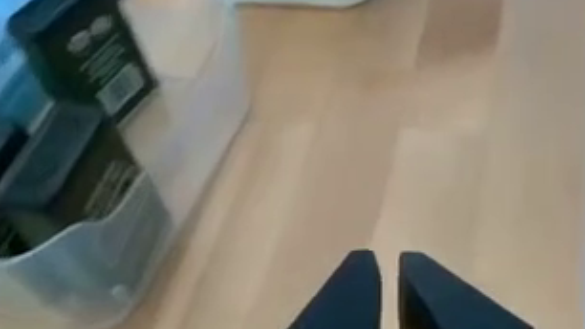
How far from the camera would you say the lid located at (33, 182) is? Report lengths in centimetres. around 24.9 centimetres
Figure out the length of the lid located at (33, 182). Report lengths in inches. around 2.1 inches
